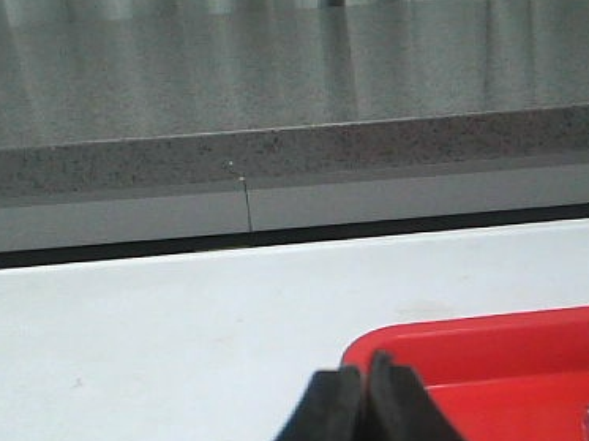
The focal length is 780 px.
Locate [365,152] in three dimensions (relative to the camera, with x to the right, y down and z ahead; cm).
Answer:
(5.5, -5.3, 60.0)

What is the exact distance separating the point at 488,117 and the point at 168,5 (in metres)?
0.662

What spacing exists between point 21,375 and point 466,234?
339 mm

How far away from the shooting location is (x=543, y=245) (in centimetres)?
58.8

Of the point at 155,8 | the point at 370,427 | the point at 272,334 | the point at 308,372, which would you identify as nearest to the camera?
the point at 370,427

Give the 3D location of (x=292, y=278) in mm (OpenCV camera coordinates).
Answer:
(-1, 43, 575)

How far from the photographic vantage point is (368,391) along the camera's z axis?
0.102 metres

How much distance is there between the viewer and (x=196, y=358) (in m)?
0.489

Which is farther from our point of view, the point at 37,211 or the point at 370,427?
the point at 37,211

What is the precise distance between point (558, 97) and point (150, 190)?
0.330 metres

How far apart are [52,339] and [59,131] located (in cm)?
17.7

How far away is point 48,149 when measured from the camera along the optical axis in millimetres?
594

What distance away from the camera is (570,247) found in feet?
1.910

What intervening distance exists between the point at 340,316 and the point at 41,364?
189mm

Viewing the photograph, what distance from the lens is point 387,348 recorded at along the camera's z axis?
0.435 m

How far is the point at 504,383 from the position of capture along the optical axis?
0.433m

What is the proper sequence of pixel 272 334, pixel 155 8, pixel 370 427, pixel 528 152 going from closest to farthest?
pixel 370 427 < pixel 272 334 < pixel 528 152 < pixel 155 8

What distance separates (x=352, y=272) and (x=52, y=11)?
0.738 metres

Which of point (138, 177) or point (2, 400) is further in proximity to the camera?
point (138, 177)

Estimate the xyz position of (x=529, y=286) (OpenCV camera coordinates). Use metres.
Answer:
(0.165, 0.047, 0.535)

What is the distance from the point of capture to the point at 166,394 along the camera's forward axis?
45.8 cm

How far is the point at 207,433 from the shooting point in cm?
42.2
